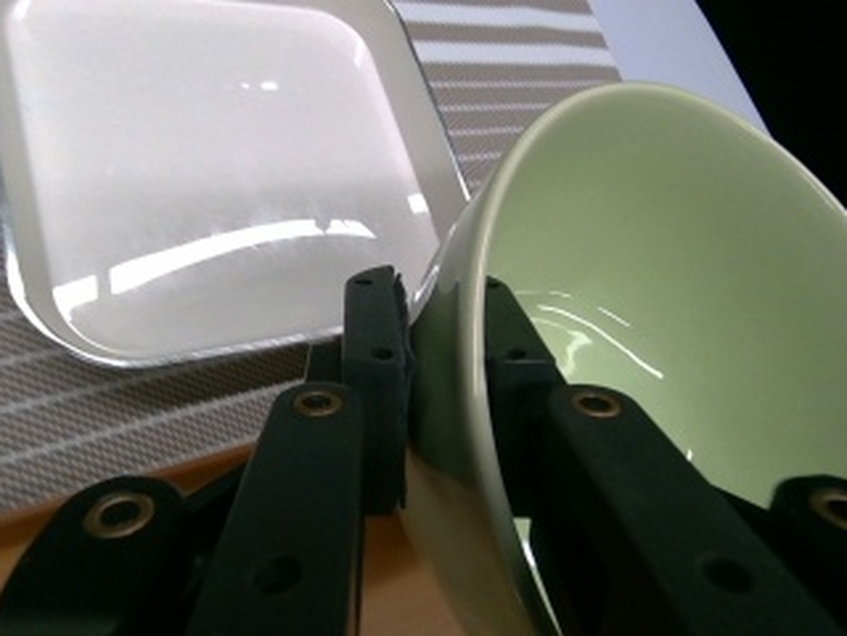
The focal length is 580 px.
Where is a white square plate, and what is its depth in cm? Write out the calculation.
Position in the image: (191, 147)
Endpoints: (1, 192), (442, 129)
Span in pixels = √((442 − 1)² + (192 − 129)²) = 445 px
True span ≈ 15.1 cm
Depth = focal length × true span / span in pixels = 580 × 15.1 / 445 = 19.7 cm
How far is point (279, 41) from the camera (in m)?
0.226
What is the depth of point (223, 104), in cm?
20.5
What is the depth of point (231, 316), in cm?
18.0
